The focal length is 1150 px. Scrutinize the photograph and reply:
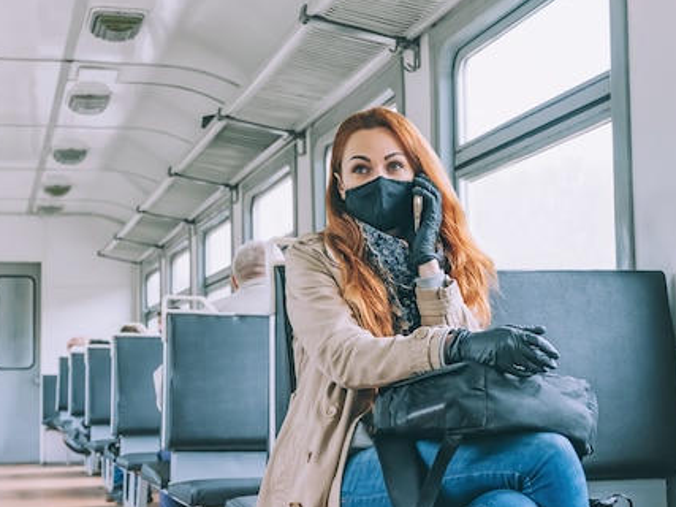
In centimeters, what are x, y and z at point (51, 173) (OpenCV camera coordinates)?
(-263, -73, 1047)

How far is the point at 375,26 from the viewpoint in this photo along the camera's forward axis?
496 cm

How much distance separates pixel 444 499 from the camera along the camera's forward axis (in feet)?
6.52

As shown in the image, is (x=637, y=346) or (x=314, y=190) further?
(x=314, y=190)

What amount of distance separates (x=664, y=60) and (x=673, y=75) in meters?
0.07

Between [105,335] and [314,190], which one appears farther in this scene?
[105,335]

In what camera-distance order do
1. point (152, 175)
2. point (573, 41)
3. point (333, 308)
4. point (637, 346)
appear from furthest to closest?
point (152, 175)
point (573, 41)
point (637, 346)
point (333, 308)

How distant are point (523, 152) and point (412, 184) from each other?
5.87ft

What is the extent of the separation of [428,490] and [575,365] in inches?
44.7

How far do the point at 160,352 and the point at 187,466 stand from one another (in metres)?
1.93

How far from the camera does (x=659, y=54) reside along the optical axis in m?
3.25

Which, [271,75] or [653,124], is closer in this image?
[653,124]

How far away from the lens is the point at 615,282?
305cm

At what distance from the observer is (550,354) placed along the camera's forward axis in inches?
75.1

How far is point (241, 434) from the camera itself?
14.2 feet

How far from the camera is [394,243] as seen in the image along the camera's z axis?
7.92ft

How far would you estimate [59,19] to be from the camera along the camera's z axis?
6.28 meters

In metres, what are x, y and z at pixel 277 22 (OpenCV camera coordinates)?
(-0.31, -1.19, 5.93)

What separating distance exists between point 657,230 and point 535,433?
4.61 feet

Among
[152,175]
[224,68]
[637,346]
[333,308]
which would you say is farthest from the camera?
[152,175]

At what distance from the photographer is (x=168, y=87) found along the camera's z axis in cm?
750

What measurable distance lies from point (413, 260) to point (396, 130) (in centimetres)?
29

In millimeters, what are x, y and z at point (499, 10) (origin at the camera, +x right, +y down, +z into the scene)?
(615, -926, 4402)
